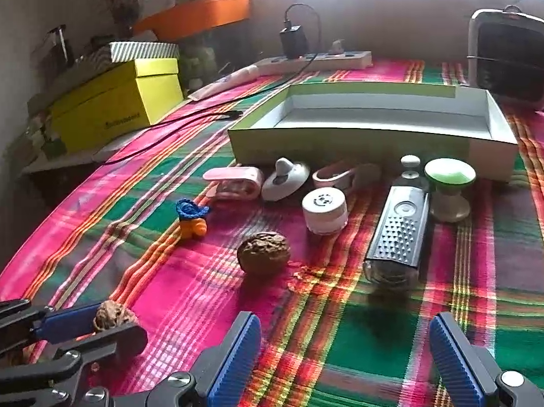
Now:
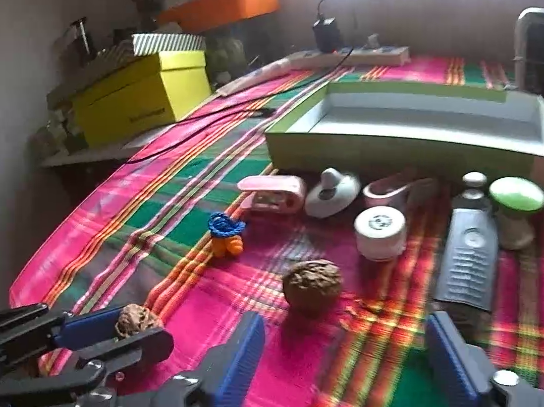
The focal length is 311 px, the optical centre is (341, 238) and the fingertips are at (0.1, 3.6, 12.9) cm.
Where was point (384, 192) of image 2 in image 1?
[330, 176]
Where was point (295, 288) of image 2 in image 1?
[247, 254]
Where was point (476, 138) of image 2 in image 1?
[424, 130]
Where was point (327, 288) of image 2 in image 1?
[274, 253]
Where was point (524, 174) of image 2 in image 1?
[460, 156]
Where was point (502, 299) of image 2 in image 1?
[437, 264]
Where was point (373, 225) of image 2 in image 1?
[317, 202]
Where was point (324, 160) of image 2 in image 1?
[280, 152]
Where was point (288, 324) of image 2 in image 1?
[242, 288]
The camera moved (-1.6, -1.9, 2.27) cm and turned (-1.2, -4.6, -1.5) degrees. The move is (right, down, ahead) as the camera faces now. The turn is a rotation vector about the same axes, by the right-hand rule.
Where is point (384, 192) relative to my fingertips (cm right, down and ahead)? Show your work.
In image 1: (330, 176)
Lens distortion: small
With the camera's turn undone = (330, 176) rotated by (1.2, 4.6, 1.5) degrees = (357, 169)
Shift in x = 357 − 384 = -27 px
Pixels from centre = 357 − 341 = 16 px
Depth = (focal length × move right − pixels from centre × move ahead) / shift = (311 × (-1.6) − 16 × 2.27) / (-27) = (-497.6 − 36.32) / (-27) = -533.92 / (-27) = 19.8 cm
Right of the camera = (x − centre x) × depth / focal length = (384 − 341) × 19.8 / 311 = 2.7 cm
Down from the camera = (y − centre y) × depth / focal length = (192 − 238) × 19.8 / 311 = -2.9 cm
From the fingertips = (right, down, depth) − fingertips = (2.7, -2.9, 19.8) − (0.1, 3.6, 12.9) = (2.6, -6.5, 6.9) cm
Between the fingers? no
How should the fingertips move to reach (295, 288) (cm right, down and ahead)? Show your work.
In image 1: (247, 254)
Lens distortion: small
With the camera's turn undone = (247, 254) rotated by (1.2, 4.6, 1.5) degrees = (273, 245)
Shift in y = 245 − 288 = -43 px
Pixels from centre = 245 − 238 = 7 px
Depth = (focal length × move down − pixels from centre × move ahead) / shift = (311 × (-1.9) − 7 × 2.27) / (-43) = (-590.9 − 15.89) / (-43) = -606.79 / (-43) = 14.1 cm
Right of the camera = (x − centre x) × depth / focal length = (295 − 341) × 14.1 / 311 = -2.1 cm
Down from the camera = (y − centre y) × depth / focal length = (288 − 238) × 14.1 / 311 = 2.3 cm
From the fingertips = (right, down, depth) − fingertips = (-2.1, 2.3, 14.1) − (0.1, 3.6, 12.9) = (-2.2, -1.3, 1.2) cm
Between the fingers? maybe
